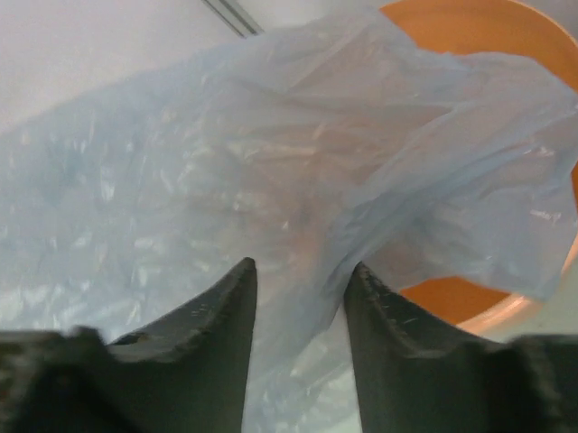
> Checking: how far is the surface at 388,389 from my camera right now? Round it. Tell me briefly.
7 cm.
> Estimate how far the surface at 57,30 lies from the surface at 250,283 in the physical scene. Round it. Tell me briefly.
Estimated: 60 cm.
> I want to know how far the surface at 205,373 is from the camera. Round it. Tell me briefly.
Maybe 7 cm.
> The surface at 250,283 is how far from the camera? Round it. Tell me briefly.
Close to 12 cm.
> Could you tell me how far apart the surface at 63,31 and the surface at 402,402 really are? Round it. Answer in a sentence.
The distance is about 67 cm.
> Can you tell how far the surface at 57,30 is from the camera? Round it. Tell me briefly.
Estimated at 55 cm.
